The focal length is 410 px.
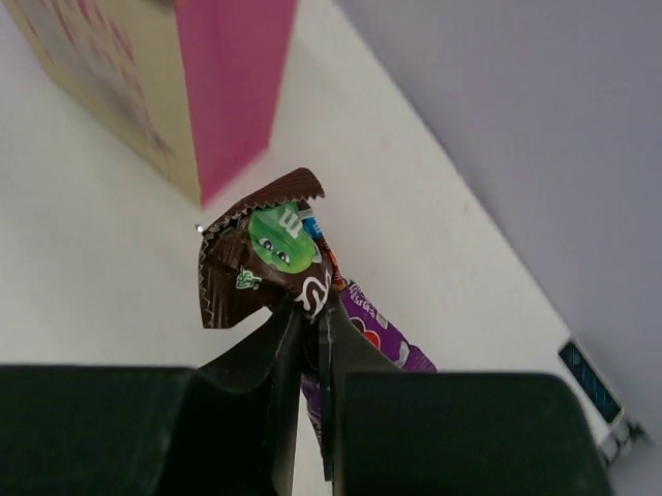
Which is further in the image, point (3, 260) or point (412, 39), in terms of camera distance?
point (412, 39)

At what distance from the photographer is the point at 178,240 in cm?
40.6

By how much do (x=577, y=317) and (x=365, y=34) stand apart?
45.1 cm

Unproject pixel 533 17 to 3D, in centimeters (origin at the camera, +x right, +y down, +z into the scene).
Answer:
(18.1, -21.3, 35.9)

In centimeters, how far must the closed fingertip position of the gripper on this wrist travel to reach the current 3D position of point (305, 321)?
2.2

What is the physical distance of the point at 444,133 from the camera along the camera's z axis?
51.3 centimetres

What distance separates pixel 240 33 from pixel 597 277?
0.43 metres

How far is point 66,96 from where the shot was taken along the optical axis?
0.41 metres

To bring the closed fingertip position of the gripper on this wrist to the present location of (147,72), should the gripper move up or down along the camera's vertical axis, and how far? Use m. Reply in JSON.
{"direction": "up", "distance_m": 0.124}

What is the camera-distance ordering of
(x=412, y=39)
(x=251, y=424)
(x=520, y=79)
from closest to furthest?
1. (x=251, y=424)
2. (x=520, y=79)
3. (x=412, y=39)

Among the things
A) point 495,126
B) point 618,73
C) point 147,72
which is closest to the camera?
point 147,72

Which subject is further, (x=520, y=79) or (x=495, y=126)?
(x=495, y=126)

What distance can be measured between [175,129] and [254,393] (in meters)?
0.27

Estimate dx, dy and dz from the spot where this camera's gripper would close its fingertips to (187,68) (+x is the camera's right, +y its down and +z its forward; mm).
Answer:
(-70, -115, 64)

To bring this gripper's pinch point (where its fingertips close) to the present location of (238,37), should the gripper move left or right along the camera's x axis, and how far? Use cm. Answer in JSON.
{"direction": "left", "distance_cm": 4.9}

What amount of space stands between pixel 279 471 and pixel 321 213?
1.227 ft

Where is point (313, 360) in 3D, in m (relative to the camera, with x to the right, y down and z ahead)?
(-0.006, 0.033, 0.128)

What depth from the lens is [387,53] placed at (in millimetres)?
519

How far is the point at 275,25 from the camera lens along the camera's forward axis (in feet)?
0.88

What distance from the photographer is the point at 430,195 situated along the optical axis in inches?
19.75

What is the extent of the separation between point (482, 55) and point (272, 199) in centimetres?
37.7

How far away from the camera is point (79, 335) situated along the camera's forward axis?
1.187 ft

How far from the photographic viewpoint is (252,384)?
66mm

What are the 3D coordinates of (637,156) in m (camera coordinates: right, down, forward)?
(0.267, -0.085, 0.349)

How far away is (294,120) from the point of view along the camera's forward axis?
47.7cm

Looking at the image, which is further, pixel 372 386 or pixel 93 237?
pixel 93 237

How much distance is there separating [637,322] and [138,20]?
520 mm
